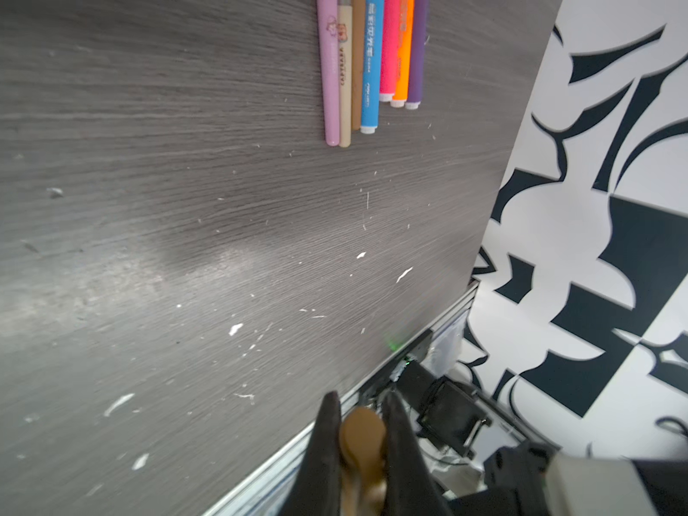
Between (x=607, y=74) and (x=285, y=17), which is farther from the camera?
(x=607, y=74)

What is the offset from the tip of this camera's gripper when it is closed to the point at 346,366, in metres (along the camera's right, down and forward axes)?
(0.001, 0.084, 0.284)

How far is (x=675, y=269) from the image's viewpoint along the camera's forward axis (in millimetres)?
427

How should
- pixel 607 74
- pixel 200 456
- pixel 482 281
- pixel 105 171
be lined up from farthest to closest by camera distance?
pixel 482 281, pixel 607 74, pixel 200 456, pixel 105 171

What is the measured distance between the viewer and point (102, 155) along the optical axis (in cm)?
13.2

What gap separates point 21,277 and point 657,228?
0.700 meters

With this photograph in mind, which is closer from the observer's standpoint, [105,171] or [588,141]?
[105,171]

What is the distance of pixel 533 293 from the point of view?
589 mm

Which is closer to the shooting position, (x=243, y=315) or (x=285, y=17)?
(x=285, y=17)

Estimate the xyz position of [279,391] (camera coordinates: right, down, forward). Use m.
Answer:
(-0.064, 0.125, 0.299)

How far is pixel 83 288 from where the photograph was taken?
0.488ft

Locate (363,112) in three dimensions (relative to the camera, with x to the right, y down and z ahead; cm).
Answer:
(1.5, -10.2, 21.2)

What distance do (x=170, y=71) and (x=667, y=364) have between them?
2.464 ft

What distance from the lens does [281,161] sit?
194 millimetres

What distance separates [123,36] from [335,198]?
0.154m

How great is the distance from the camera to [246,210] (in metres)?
0.191

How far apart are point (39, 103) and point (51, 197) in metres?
0.035

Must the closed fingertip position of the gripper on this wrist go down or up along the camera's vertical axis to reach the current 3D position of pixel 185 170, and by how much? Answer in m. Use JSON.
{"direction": "up", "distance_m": 0.092}

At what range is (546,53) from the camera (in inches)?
18.24

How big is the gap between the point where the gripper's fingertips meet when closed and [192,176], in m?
0.140

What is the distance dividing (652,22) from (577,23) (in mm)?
91

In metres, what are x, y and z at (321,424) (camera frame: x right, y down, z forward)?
(-0.006, 0.042, 0.080)

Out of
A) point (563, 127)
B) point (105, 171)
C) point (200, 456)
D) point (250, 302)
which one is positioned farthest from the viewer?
point (563, 127)

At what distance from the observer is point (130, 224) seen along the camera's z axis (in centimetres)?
15.0

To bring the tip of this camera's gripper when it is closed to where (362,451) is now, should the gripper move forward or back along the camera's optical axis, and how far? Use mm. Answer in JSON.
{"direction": "back", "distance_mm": 25}

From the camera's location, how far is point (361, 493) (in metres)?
0.073

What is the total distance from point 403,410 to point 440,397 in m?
0.399
